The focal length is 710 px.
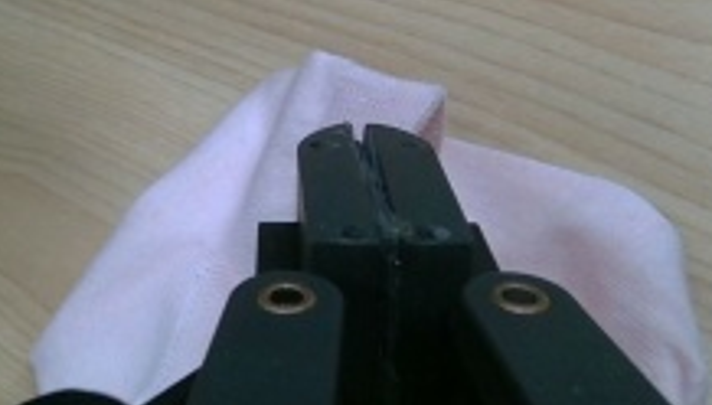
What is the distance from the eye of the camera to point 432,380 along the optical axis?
0.08 meters

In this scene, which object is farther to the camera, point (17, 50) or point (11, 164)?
point (17, 50)

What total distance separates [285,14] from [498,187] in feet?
0.28

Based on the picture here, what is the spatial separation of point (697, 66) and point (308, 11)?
9.3 centimetres

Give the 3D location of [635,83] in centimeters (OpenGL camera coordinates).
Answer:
(6.2, 2.7, -16.1)

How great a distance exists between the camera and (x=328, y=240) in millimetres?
78

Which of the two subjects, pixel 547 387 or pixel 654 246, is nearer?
pixel 547 387

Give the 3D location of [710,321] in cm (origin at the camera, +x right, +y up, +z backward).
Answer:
(6.3, -2.1, -13.3)

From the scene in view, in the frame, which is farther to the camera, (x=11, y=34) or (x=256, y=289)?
(x=11, y=34)

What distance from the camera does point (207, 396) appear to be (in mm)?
59

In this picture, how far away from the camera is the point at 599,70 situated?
164mm

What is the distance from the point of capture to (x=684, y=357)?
10.2 centimetres

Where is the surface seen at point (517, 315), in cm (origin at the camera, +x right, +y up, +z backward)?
(1.6, -1.1, -7.2)

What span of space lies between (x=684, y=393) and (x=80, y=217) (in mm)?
124

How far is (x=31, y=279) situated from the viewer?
0.15m

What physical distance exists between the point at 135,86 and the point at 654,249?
0.418 ft

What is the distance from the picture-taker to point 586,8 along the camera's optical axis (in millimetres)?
174

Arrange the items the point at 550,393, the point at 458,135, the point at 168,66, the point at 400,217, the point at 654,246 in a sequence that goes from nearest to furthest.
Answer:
the point at 550,393, the point at 400,217, the point at 654,246, the point at 458,135, the point at 168,66

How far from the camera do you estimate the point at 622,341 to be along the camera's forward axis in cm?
10.5

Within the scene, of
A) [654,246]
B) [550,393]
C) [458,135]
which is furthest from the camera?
[458,135]

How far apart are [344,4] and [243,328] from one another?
0.13 m

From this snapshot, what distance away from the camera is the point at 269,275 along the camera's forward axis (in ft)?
0.25

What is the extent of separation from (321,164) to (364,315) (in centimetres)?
2.2
